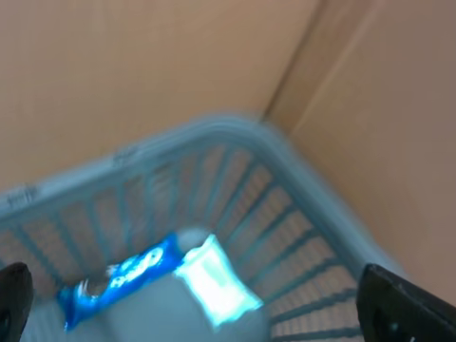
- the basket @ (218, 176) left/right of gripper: right
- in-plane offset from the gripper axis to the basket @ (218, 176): 0.038 m to the right, 0.123 m down
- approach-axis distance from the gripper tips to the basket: 0.314 m
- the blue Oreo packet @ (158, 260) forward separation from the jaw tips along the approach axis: 0.301 m
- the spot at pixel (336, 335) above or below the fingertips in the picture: below
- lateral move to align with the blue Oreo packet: 0.051 m to the left
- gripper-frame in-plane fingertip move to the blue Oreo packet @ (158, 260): 0.051 m to the left, 0.264 m down
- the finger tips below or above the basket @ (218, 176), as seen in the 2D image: below
